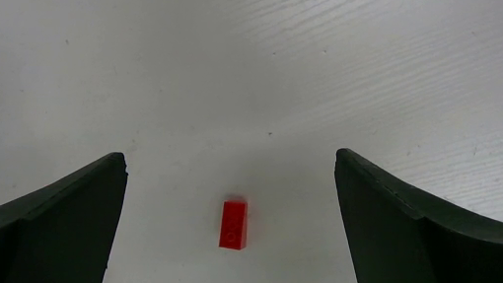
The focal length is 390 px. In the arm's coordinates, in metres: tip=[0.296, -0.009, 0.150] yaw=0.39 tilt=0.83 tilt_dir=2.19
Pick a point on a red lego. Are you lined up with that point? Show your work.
Red lego: at (236, 209)
Going straight down, the gripper lands at: (281, 122)
Gap right in the image ≈ -0.033 m
Gap up in the image ≈ -0.062 m
Image right, in the arm's axes = (cos(yaw), sin(yaw)) = (cos(0.39), sin(0.39)) = (0.925, 0.380)
Image up, in the arm's axes = (-sin(yaw), cos(yaw)) = (-0.380, 0.925)
Move = gap right * image right + gap up * image up = -0.033 * (0.925, 0.380) + (-0.062) * (-0.380, 0.925) = (-0.007, -0.070) m
Target = tip + move = (0.296, -0.009) + (-0.007, -0.070) = (0.289, -0.079) m
Distance to move = sqrt((-0.007)^2 + (-0.070)^2) = 0.070 m
Lined up (within 0.02 m)? 0.070 >= 0.02, so no
